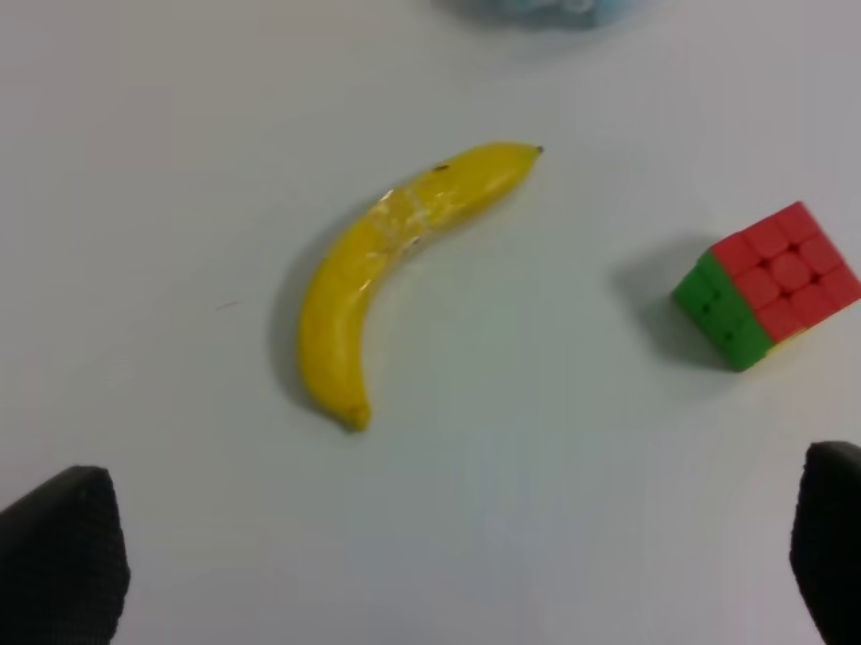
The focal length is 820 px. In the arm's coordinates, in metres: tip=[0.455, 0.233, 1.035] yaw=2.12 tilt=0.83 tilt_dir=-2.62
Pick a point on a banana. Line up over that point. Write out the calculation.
Banana: pixel (447, 195)
Spot straight below the gripper: (430, 637)
Error right in the picture ≈ 0.014 m
Error up in the picture ≈ 0.208 m
Picture right, in the arm's axes = (cos(yaw), sin(yaw)) = (cos(2.12), sin(2.12)) = (-0.522, 0.853)
Picture up, in the arm's axes = (-sin(yaw), cos(yaw)) = (-0.853, -0.522)
Move = error right × picture right + error up × picture up = 0.014 × (-0.522, 0.853) + 0.208 × (-0.853, -0.522) = (-0.185, -0.097) m
Goal = tip + move = (0.455, 0.233) + (-0.185, -0.097) = (0.270, 0.136) m
Length of the move = √((-0.185)² + (-0.097)²) = 0.209 m
Lined up already (within 0.02 m)? 0.209 ≥ 0.02, so no
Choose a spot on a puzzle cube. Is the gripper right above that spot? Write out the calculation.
Puzzle cube: pixel (775, 278)
Spot straight below the gripper: (430, 637)
Error right in the picture ≈ 0.164 m
Error up in the picture ≈ 0.148 m
Picture right, in the arm's axes = (cos(yaw), sin(yaw)) = (cos(2.12), sin(2.12)) = (-0.522, 0.853)
Picture up, in the arm's axes = (-sin(yaw), cos(yaw)) = (-0.853, -0.522)
Move = error right × picture right + error up × picture up = 0.164 × (-0.522, 0.853) + 0.148 × (-0.853, -0.522) = (-0.212, 0.063) m
Goal = tip + move = (0.455, 0.233) + (-0.212, 0.063) = (0.243, 0.296) m
Length of the move = √((-0.212)² + 0.063²) = 0.221 m
Lined up (within 0.02 m)? 0.221 ≥ 0.02, so no
